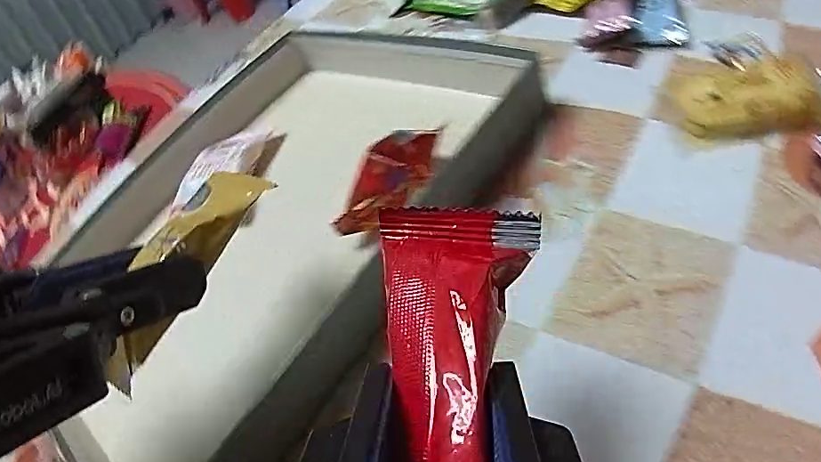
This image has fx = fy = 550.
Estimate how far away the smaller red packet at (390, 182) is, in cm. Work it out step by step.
Actual span ≈ 5.2 cm
Edges: (366, 232), (415, 131)
Span in pixels = sqrt((415 - 366)^2 + (232 - 131)^2) = 112 px
Distance = focal length * actual span / span in pixels = 550 * 5.2 / 112 = 25.5 cm
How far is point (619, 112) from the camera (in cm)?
26.8
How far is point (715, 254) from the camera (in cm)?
20.0
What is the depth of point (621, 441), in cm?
16.6
